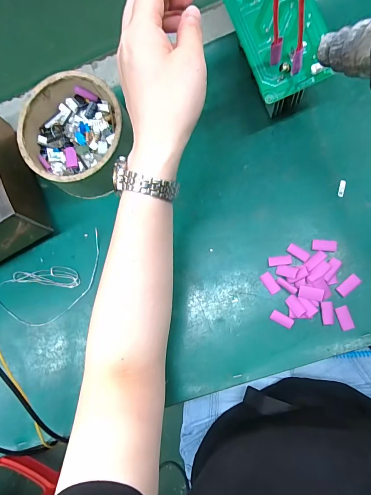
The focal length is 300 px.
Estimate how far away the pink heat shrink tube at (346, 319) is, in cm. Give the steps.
Edge pixels: (340, 306), (349, 330)
Physical size ~ 2.7 cm
Apparent size = sqrt((349 - 340)**2 + (330 - 306)**2) = 26 px
Distance = focal length * physical size / apparent size = 300 * 2.7 / 26 = 31.2 cm
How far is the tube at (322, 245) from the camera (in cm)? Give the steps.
Edge pixels: (311, 244), (337, 246)
Physical size ~ 2.8 cm
Apparent size = sqrt((337 - 311)**2 + (246 - 244)**2) = 26 px
Distance = focal length * physical size / apparent size = 300 * 2.8 / 26 = 32.3 cm
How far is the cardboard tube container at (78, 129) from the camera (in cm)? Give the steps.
Edge pixels: (78, 70), (78, 198)
Physical size ~ 14.9 cm
Apparent size = 198 - 70 = 128 px
Distance = focal length * physical size / apparent size = 300 * 14.9 / 128 = 34.9 cm
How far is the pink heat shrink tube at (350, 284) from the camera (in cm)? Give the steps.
Edge pixels: (338, 294), (358, 277)
Physical size ~ 2.8 cm
Apparent size = sqrt((358 - 338)**2 + (294 - 277)**2) = 26 px
Distance = focal length * physical size / apparent size = 300 * 2.8 / 26 = 32.3 cm
